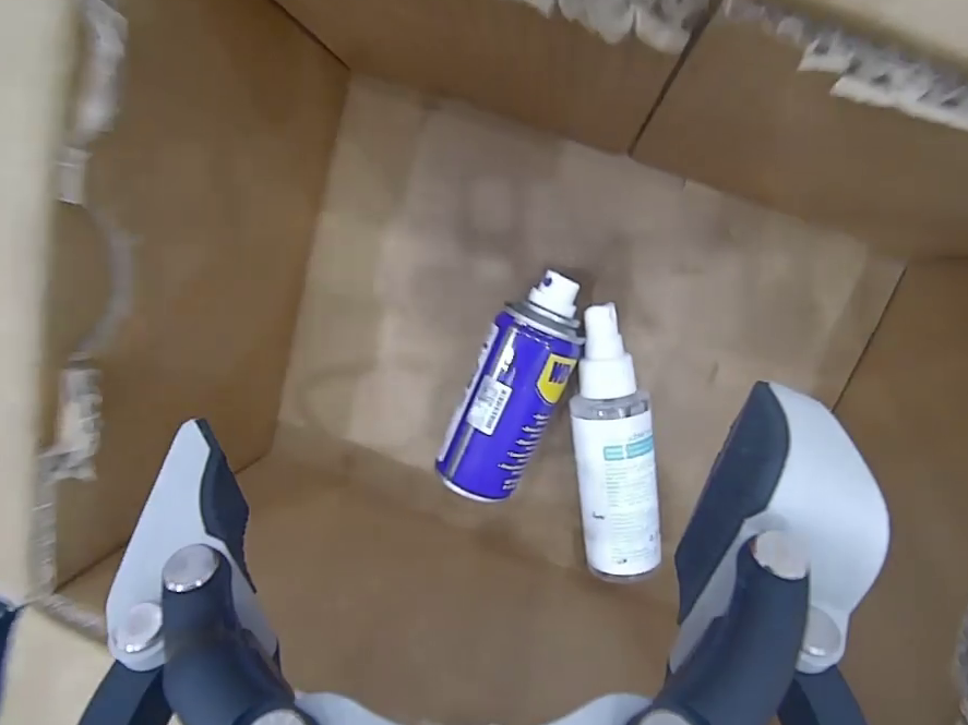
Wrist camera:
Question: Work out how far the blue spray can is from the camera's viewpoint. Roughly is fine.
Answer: 25cm

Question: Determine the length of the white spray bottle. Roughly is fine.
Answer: 14cm

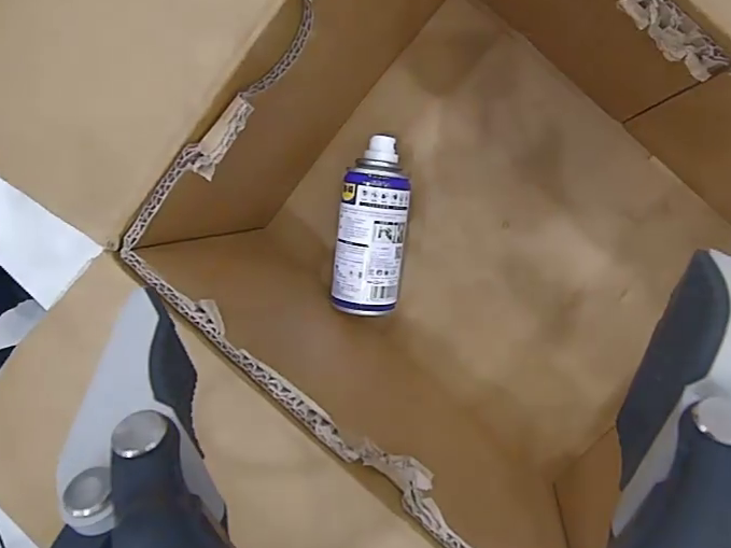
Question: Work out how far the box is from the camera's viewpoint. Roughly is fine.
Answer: 32cm

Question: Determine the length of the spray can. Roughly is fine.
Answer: 12cm

